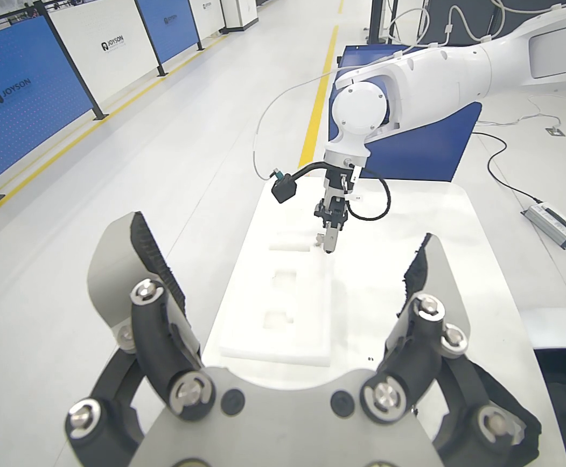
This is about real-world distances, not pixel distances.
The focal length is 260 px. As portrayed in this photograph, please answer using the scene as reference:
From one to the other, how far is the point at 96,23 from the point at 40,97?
1.19 m

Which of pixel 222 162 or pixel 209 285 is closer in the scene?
pixel 209 285

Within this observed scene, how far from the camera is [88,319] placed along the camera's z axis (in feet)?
4.13

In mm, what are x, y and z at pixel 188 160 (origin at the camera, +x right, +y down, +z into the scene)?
(-783, -604, 2110)

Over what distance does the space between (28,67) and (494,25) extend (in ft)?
17.30

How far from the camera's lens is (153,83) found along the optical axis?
12.029ft

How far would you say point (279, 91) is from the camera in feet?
9.49

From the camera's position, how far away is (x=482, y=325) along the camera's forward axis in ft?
1.54

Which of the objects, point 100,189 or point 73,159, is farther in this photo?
point 73,159

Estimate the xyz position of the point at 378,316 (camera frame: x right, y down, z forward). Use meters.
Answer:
(0.189, 0.164, 0.507)

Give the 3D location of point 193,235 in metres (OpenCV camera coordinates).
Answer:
(-0.539, 0.009, 1.555)

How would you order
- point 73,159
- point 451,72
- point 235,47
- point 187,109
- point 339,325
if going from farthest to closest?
point 235,47, point 187,109, point 73,159, point 339,325, point 451,72

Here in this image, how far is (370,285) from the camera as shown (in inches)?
21.81

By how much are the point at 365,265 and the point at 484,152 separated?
1.91 meters

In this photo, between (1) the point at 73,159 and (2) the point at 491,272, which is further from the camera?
(1) the point at 73,159

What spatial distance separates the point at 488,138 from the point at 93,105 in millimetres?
3982

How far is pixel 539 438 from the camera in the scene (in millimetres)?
344

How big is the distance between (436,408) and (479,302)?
0.757ft

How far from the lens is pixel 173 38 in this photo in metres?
3.96

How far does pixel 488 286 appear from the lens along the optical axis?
51.9cm

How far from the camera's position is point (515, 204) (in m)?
1.44

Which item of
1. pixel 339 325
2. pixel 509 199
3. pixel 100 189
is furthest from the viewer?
pixel 100 189

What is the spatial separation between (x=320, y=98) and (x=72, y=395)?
293.7 cm
